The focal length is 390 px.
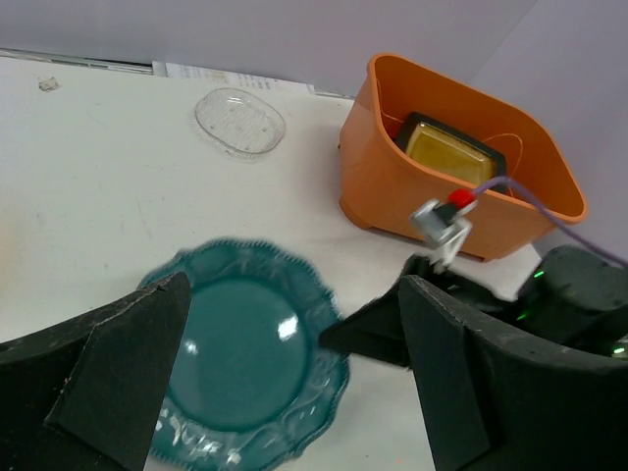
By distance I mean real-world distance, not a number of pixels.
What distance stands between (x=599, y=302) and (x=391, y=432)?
0.956 ft

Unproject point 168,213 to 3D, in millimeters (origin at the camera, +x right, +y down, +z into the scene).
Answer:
(-181, -34, 503)

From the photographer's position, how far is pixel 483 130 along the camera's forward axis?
74.4 cm

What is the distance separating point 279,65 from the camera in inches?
29.81

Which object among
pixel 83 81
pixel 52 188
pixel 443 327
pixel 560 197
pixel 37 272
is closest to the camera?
pixel 443 327

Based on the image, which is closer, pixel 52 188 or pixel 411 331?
pixel 411 331

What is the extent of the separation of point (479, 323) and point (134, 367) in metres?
0.09

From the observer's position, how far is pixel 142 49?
64.5 centimetres

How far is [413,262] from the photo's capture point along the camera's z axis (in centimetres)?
33.5

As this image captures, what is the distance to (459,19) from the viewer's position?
0.79 meters

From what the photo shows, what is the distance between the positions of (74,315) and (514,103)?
924mm

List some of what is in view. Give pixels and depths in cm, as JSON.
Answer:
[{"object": "plate", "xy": [236, 358], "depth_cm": 33.4}]

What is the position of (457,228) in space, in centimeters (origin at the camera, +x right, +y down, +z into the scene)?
(13.8, -1.0, 35.0)

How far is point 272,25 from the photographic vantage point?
680mm

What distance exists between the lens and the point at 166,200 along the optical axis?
0.51 metres

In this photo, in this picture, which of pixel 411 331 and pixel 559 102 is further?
pixel 559 102

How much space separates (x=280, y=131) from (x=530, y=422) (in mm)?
653

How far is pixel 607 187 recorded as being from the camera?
2.331 feet
